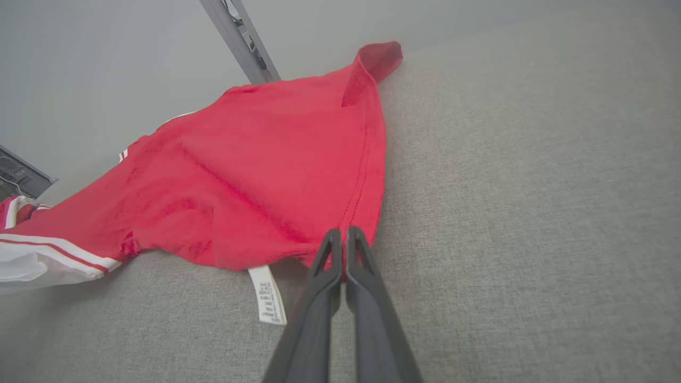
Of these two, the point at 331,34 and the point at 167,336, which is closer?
the point at 167,336

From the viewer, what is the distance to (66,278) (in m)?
0.204

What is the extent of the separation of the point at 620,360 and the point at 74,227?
0.415 metres

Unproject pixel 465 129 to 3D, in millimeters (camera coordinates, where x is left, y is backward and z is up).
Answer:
(-91, -190, 61)

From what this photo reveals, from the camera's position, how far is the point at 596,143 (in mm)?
151

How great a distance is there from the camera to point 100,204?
28.6 centimetres

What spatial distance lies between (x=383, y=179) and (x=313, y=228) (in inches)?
2.11

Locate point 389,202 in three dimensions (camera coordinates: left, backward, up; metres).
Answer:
(-0.032, -0.172, 0.007)

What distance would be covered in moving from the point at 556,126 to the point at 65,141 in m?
1.218

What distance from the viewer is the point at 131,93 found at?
2.173 ft

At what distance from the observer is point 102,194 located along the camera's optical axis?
0.302 metres

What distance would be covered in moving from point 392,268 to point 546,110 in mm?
156

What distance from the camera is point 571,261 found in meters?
0.122

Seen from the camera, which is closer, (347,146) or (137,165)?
(347,146)

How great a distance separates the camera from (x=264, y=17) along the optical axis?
52.1 cm

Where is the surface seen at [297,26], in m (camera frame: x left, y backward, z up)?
(0.087, -0.529, 0.380)

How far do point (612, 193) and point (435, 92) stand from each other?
148 millimetres

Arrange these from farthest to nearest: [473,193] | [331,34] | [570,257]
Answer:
[331,34] > [473,193] > [570,257]

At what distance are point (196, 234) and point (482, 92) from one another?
10.04 inches

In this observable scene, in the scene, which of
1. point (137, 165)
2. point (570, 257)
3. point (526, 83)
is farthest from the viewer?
point (137, 165)

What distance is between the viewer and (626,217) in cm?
12.3

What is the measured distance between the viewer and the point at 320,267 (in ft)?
0.268

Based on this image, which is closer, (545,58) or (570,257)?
(570,257)
